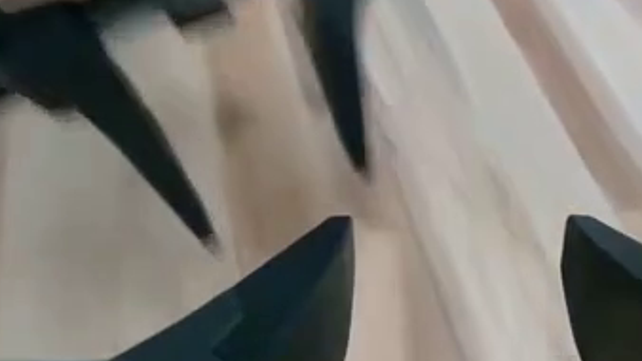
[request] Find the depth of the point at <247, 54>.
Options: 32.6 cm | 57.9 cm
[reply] 32.6 cm
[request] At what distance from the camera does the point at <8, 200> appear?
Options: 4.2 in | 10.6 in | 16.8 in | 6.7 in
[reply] 10.6 in
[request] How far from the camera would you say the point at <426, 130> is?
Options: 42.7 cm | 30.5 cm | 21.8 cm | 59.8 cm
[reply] 30.5 cm
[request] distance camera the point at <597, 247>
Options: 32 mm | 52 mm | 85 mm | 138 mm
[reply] 85 mm
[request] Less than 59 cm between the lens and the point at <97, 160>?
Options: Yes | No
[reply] Yes
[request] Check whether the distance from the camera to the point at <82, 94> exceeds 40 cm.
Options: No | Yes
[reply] No
